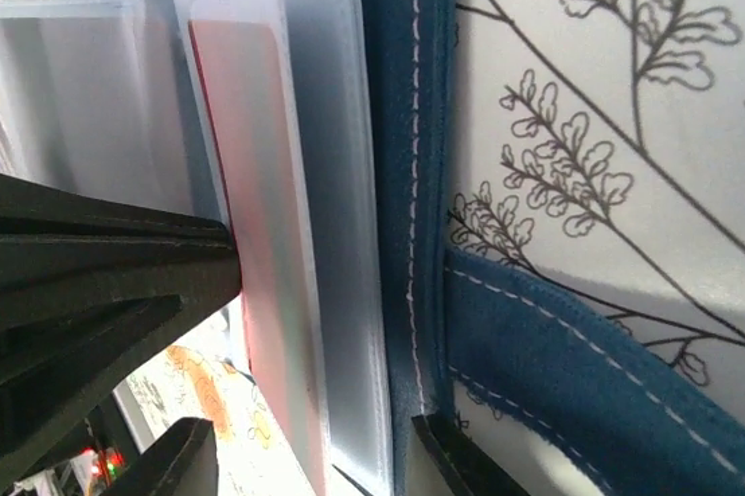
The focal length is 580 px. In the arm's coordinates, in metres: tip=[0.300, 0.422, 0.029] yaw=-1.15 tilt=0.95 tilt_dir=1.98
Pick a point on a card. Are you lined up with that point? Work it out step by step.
Card: pixel (266, 182)
Spot straight below the gripper: (381, 413)
Error right in the picture ~ -0.025 m
Error up in the picture ~ 0.037 m
Picture right, in the arm's axes = (cos(yaw), sin(yaw)) = (cos(-1.15), sin(-1.15)) = (0.408, -0.913)
Picture up, in the arm's axes = (-sin(yaw), cos(yaw)) = (0.913, 0.408)
Move = error right * picture right + error up * picture up = -0.025 * (0.408, -0.913) + 0.037 * (0.913, 0.408) = (0.024, 0.038) m
Target = tip + move = (0.300, 0.422) + (0.024, 0.038) = (0.324, 0.460) m
Distance to move = sqrt(0.024**2 + 0.038**2) = 0.045 m
Lined up (within 0.02 m)? 0.045 >= 0.02, so no
